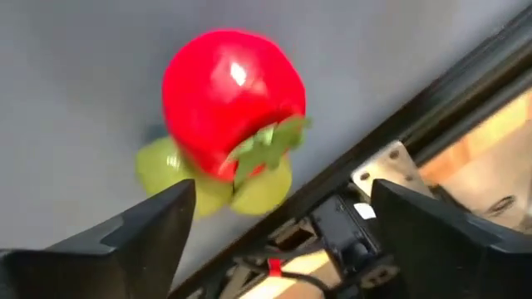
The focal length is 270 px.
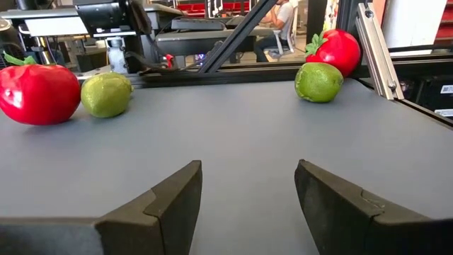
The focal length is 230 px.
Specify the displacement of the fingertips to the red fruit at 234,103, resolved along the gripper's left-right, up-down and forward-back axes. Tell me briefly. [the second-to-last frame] Roughly 0.9 inches left, 1.3 inches up and 0.6 inches forward.
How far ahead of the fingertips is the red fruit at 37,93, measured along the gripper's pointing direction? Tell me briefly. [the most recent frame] The red fruit at 37,93: 5.7 inches.
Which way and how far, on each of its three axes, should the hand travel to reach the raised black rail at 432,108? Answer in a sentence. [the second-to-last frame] The raised black rail at 432,108 is 5.3 inches right, 0.2 inches up and 5.4 inches forward.
